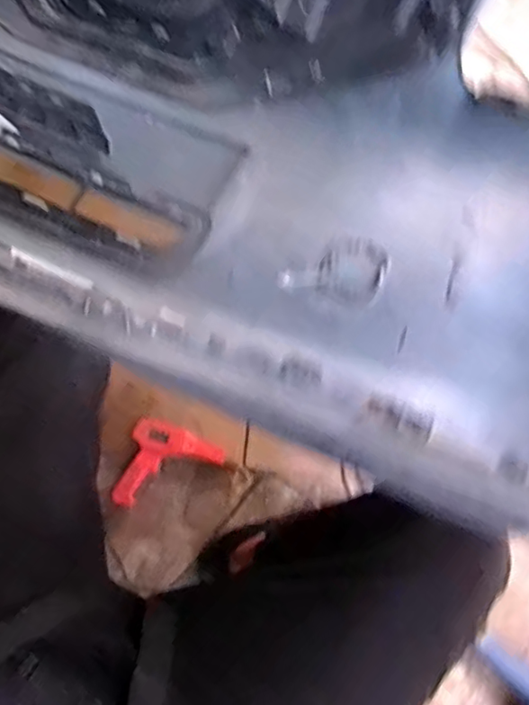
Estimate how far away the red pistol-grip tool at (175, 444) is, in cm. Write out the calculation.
Edge pixels: (131, 432), (224, 463)
True span across the line of sight ≈ 17.1 cm
Span in the image = √((224 − 131)² + (463 − 432)²) = 98 px
Focal length ≈ 570 px
Distance = focal length × true span / span in the image = 570 × 17.1 / 98 = 99.5 cm
